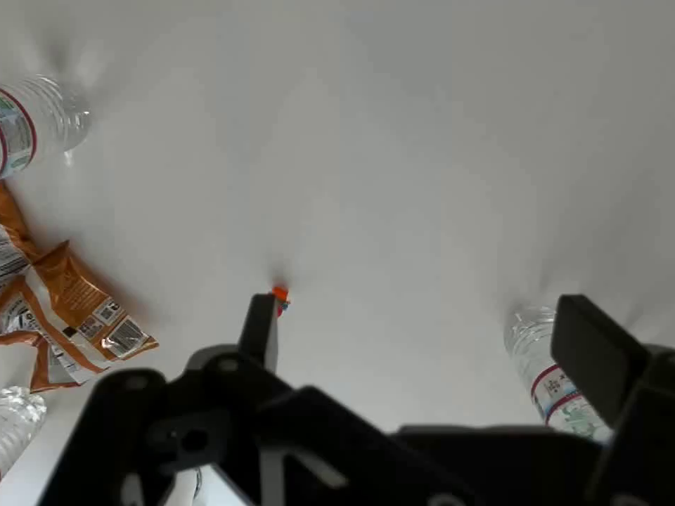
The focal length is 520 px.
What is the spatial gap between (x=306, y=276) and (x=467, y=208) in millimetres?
168

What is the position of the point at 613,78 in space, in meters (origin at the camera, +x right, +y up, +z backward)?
(0.227, 0.144, -0.434)

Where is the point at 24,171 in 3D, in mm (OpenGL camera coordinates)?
(-294, 76, -475)

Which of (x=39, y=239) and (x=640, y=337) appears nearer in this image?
(x=39, y=239)

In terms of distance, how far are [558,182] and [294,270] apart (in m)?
0.258

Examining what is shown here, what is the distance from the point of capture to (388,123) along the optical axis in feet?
1.486

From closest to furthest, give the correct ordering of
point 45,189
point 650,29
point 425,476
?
point 425,476 → point 650,29 → point 45,189

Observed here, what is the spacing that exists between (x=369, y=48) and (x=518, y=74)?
0.411ft

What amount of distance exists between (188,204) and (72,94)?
133 millimetres

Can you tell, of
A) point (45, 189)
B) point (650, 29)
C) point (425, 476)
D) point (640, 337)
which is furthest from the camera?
point (640, 337)

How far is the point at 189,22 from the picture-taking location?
0.422 metres

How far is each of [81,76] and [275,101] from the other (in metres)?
0.169

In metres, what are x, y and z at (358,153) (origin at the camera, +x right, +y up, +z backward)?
(0.018, 0.089, -0.464)

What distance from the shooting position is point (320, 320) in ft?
1.764

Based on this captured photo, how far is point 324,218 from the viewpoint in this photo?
490 mm

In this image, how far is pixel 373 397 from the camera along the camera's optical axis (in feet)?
1.897

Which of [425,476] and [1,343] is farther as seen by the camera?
[1,343]

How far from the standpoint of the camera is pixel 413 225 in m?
0.492

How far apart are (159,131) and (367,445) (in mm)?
433

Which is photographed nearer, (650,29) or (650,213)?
(650,29)

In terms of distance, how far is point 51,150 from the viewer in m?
0.396

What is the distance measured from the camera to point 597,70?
432mm

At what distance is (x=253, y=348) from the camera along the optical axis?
12.5 centimetres
